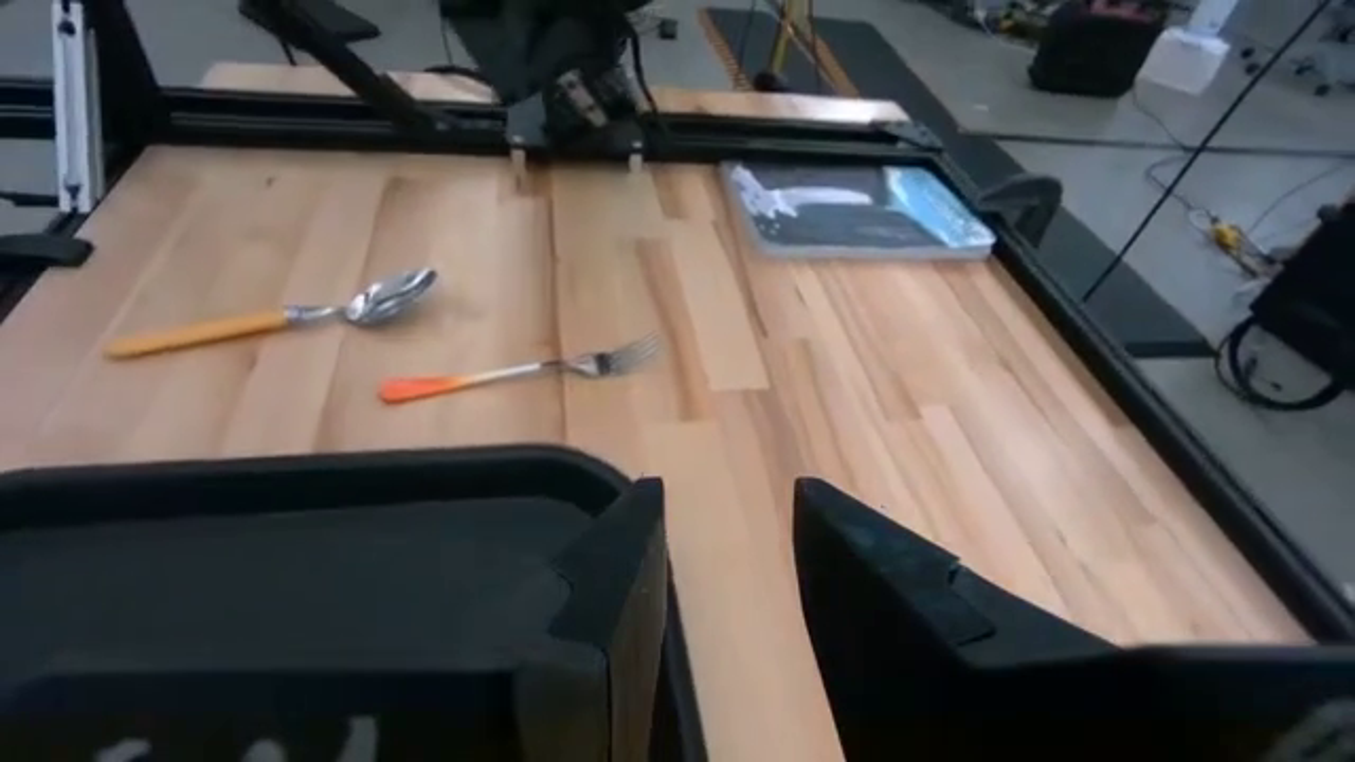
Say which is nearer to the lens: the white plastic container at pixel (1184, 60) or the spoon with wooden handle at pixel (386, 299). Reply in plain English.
Looks like the spoon with wooden handle.
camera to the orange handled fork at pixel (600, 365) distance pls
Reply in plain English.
I'd estimate 450 millimeters.
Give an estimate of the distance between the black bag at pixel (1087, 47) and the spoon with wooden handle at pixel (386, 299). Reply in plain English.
Around 4097 millimeters.
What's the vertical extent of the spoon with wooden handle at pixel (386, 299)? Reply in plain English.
I'd say 18 millimeters.
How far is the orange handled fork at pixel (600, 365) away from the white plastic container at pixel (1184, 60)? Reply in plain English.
approx 4585 millimeters
